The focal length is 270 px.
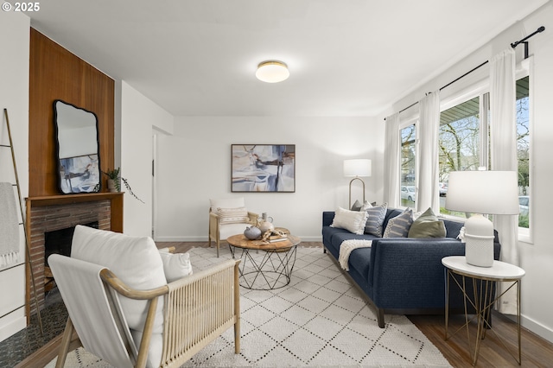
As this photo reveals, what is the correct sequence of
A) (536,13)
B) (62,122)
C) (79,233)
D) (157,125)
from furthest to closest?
(157,125) → (62,122) → (536,13) → (79,233)

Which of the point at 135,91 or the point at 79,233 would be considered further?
the point at 135,91

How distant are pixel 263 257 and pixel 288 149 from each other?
2293mm

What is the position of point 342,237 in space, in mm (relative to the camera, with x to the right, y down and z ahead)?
(850, 694, 3506)

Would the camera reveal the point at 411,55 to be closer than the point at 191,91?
Yes

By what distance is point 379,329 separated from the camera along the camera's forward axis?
222cm

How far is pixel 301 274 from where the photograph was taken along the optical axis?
354 centimetres

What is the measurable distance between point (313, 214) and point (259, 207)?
1.11 meters

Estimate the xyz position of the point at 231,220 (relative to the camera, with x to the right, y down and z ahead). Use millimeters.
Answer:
(-790, 640, 4750)

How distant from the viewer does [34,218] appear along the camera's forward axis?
2479 mm

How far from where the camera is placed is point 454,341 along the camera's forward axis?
80.4 inches

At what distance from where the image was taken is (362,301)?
9.01 ft

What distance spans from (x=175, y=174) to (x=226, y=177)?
1031 mm

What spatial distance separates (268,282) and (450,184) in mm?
2175

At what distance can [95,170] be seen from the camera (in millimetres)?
3236

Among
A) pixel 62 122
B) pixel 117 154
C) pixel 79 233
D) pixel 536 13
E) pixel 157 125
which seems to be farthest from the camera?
pixel 157 125

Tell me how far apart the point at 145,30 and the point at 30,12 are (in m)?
0.84

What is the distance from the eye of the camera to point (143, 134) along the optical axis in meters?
4.29

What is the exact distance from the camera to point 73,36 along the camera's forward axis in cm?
258

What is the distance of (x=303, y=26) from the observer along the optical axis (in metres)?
2.39

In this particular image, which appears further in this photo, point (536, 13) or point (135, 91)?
point (135, 91)

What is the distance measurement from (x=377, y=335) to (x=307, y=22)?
2627 millimetres

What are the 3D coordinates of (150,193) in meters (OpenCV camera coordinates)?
(-2.08, 0.16, 4.51)
